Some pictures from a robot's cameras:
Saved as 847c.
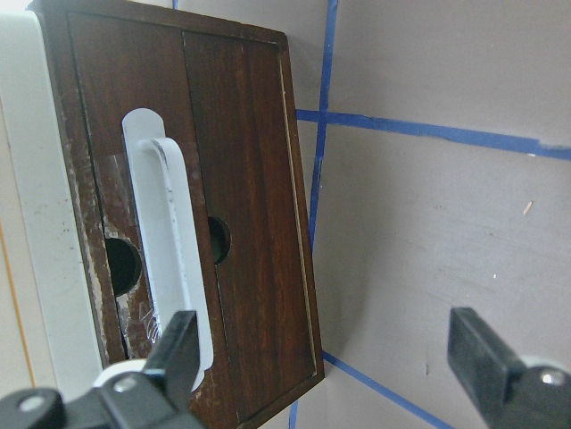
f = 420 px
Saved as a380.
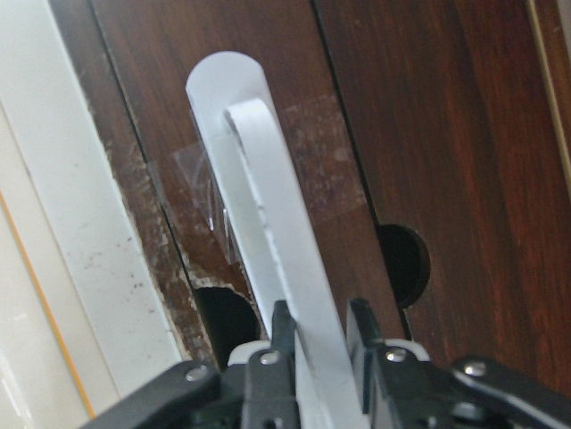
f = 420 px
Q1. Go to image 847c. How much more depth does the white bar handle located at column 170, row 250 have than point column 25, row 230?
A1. ~0.043 meters.

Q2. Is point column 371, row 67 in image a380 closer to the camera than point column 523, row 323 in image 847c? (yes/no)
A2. Yes.

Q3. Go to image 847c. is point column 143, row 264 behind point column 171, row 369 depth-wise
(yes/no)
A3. Yes.

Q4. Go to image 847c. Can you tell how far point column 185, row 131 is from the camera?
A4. ~0.306 meters.

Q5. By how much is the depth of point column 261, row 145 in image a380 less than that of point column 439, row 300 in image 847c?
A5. 0.190 meters.

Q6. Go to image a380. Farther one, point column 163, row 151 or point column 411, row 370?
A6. Point column 163, row 151.

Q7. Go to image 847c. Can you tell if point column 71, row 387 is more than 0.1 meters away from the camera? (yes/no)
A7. Yes.

